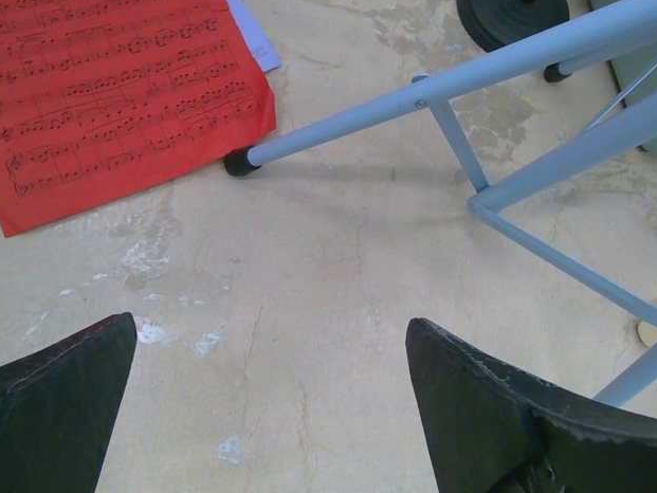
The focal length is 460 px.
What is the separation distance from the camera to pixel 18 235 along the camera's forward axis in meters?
0.281

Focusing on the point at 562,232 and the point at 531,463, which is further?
the point at 562,232

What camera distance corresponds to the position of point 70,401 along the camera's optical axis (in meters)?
0.099

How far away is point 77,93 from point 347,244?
0.733ft

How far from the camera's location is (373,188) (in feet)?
1.188

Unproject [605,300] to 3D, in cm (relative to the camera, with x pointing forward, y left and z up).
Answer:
(39.9, -23.2, -4.6)

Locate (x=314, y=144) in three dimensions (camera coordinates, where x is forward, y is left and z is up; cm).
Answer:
(27.4, 0.9, 6.1)

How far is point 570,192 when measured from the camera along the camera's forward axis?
1.364 ft

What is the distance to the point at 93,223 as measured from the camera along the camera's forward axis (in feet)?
0.973

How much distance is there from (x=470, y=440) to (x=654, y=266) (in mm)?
413

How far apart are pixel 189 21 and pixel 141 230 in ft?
0.560

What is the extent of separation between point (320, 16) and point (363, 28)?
0.039 m

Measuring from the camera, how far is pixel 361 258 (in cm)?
34.6

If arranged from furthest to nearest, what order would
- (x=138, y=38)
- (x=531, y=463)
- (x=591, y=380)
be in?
(x=591, y=380) → (x=138, y=38) → (x=531, y=463)

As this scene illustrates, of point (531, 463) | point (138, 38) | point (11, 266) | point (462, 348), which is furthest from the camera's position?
point (138, 38)

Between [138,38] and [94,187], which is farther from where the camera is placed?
[138,38]

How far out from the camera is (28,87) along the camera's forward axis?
0.992 ft

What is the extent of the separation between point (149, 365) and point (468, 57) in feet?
1.210

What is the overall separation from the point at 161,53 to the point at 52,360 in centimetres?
30.3

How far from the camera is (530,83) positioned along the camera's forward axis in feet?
1.415

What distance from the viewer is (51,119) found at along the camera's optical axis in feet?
0.990

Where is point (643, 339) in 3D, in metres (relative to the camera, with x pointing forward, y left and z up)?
(0.395, -0.260, -0.077)

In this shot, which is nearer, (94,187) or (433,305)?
(94,187)
